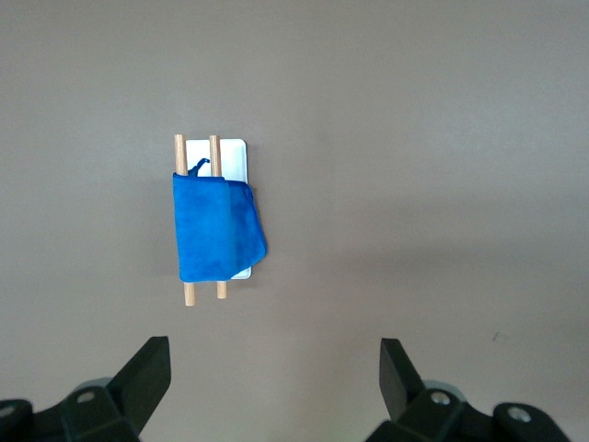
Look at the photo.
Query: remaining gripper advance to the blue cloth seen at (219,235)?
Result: That'd be 35.6 centimeters.
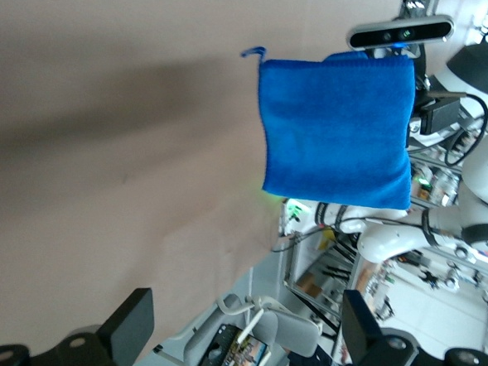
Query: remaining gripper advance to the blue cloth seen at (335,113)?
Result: That'd be 14.2 centimeters.
